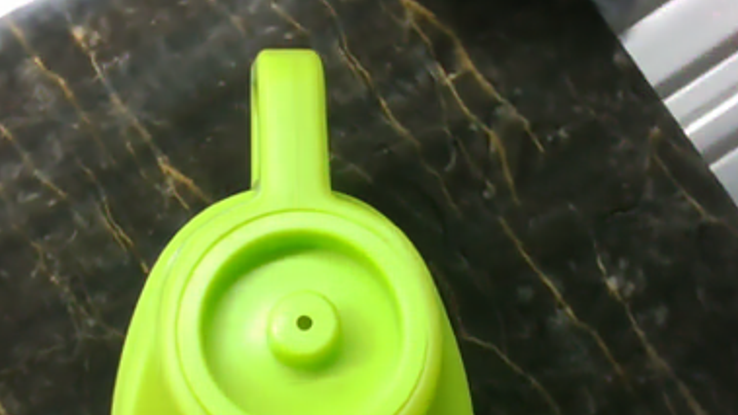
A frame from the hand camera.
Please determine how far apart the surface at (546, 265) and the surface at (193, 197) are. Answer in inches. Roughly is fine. 7 in
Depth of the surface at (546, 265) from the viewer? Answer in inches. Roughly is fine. 18 in
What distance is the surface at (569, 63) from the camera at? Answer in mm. 448 mm
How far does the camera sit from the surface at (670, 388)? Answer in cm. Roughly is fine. 44 cm
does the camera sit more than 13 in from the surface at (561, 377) yes
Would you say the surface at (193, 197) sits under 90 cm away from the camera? yes
